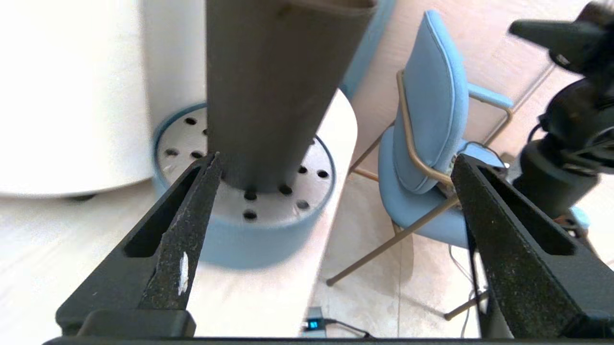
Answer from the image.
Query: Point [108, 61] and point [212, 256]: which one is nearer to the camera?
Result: point [108, 61]
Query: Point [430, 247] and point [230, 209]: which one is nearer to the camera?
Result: point [230, 209]
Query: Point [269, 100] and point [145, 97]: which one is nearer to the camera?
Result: point [269, 100]
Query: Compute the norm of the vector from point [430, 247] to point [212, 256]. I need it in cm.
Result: 128.3
